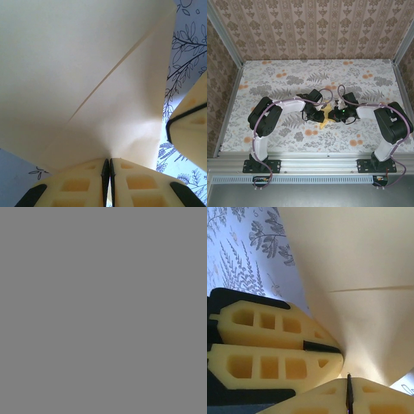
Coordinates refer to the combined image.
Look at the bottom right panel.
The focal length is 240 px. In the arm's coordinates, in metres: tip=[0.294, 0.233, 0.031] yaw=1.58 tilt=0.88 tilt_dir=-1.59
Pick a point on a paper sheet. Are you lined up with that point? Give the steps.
Paper sheet: at (394, 254)
Going straight down, the gripper lands at: (382, 367)
Error right in the picture ~ 0.001 m
Error up in the picture ~ 0.050 m
Picture right, in the arm's axes = (cos(yaw), sin(yaw)) = (cos(1.58), sin(1.58)) = (-0.009, 1.000)
Picture up, in the arm's axes = (-sin(yaw), cos(yaw)) = (-1.000, -0.009)
Move = error right * picture right + error up * picture up = 0.001 * (-0.009, 1.000) + 0.050 * (-1.000, -0.009) = (-0.050, 0.001) m
New position = tip + move = (0.294, 0.233) + (-0.050, 0.001) = (0.244, 0.234) m
Distance to move = sqrt((-0.050)**2 + 0.001**2) = 0.050 m
Lined up (within 0.02 m)? 0.050 >= 0.02, so no
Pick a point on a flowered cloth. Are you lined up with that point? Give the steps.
Flowered cloth: at (221, 223)
Going straight down, the gripper lands at: (382, 367)
Error right in the picture ~ -0.207 m
Error up in the picture ~ 0.045 m
Picture right, in the arm's axes = (cos(yaw), sin(yaw)) = (cos(1.58), sin(1.58)) = (-0.009, 1.000)
Picture up, in the arm's axes = (-sin(yaw), cos(yaw)) = (-1.000, -0.009)
Move = error right * picture right + error up * picture up = -0.207 * (-0.009, 1.000) + 0.045 * (-1.000, -0.009) = (-0.043, -0.207) m
New position = tip + move = (0.294, 0.233) + (-0.043, -0.207) = (0.251, 0.026) m
Distance to move = sqrt((-0.043)**2 + (-0.207)**2) = 0.211 m
Lined up (within 0.02 m)? 0.211 >= 0.02, so no
